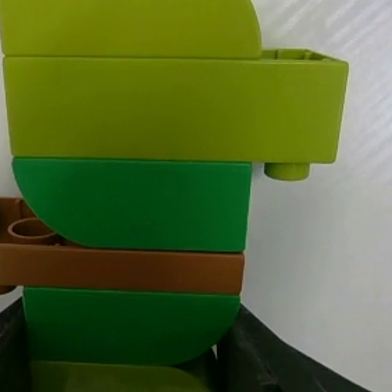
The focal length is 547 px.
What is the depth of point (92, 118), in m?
0.103
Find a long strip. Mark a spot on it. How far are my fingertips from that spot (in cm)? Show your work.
Where the fingertips would meet: at (130, 309), depth ≈ 14.9 cm
Long strip: at (129, 204), depth ≈ 11.0 cm
Forward = object depth − fingertip depth = 11.0 − 14.9 = -3.9 cm
Right of the fingertips ≈ 0.2 cm
Down from the fingertips ≈ -2.6 cm
Straight-line distance = √(forward² + right² + down²) = √((-3.9)² + 0.2² + (-2.6)²) = 4.7 cm
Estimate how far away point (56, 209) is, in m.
0.111
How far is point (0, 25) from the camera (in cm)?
9.7
